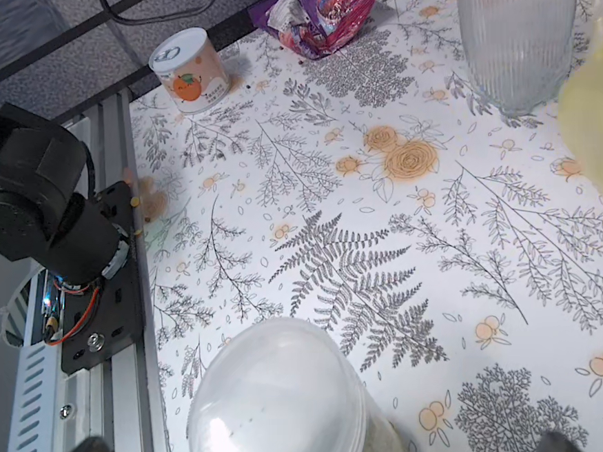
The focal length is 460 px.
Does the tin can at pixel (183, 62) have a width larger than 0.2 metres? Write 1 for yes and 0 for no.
0
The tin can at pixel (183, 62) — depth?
Its depth is about 51.7 centimetres.
